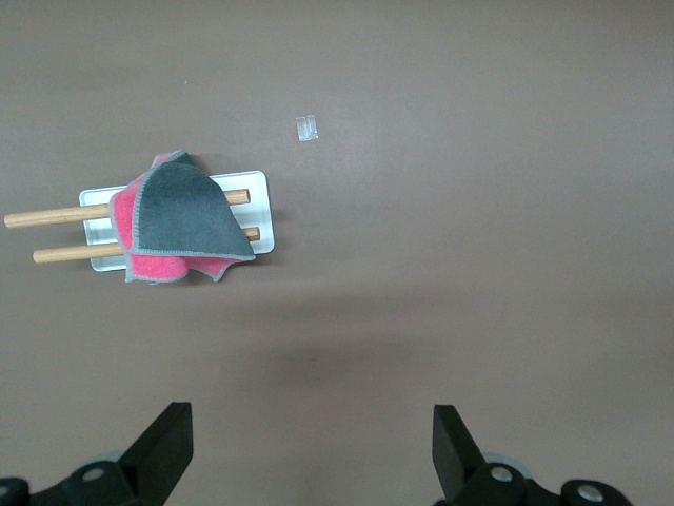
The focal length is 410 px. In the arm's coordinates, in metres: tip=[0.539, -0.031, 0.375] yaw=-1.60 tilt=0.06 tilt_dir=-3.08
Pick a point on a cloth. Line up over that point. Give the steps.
Cloth: at (184, 212)
Where the gripper would land: (331, 262)
Gap right in the image ≈ -0.136 m
Gap up in the image ≈ 0.073 m
Image right, in the arm's axes = (cos(yaw), sin(yaw)) = (cos(-1.60), sin(-1.60)) = (-0.029, -1.000)
Image up, in the arm's axes = (-sin(yaw), cos(yaw)) = (1.000, -0.029)
Move = gap right × image right + gap up × image up = -0.136 × (-0.029, -1.000) + 0.073 × (1.000, -0.029) = (0.077, 0.134) m
New position = tip + move = (0.539, -0.031) + (0.077, 0.134) = (0.616, 0.103) m
Distance to move = √(0.077² + 0.134²) = 0.155 m
Lined up before moving (within 0.02 m)? 0.155 ≥ 0.02, so no
